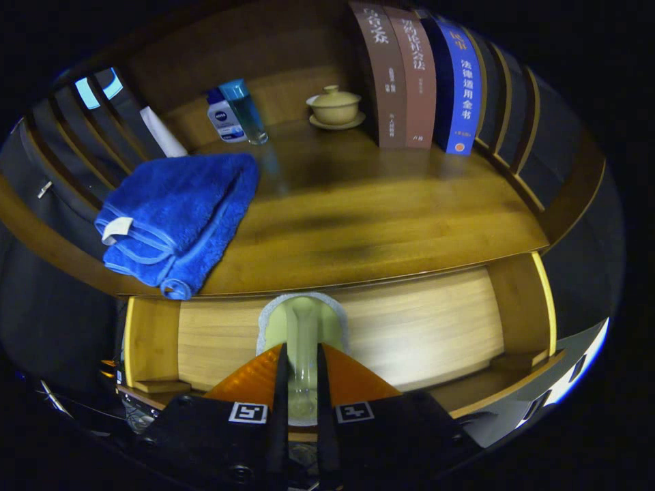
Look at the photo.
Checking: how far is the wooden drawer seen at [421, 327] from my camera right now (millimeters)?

Estimated at 238 mm.

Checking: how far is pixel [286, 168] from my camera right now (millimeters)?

Estimated at 271 mm.

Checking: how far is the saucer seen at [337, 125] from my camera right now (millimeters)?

Estimated at 290 mm.

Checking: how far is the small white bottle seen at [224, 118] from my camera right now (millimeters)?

Estimated at 280 mm.

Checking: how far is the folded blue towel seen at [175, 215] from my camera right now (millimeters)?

Estimated at 167 mm.

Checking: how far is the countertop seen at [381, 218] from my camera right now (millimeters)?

Estimated at 209 mm.

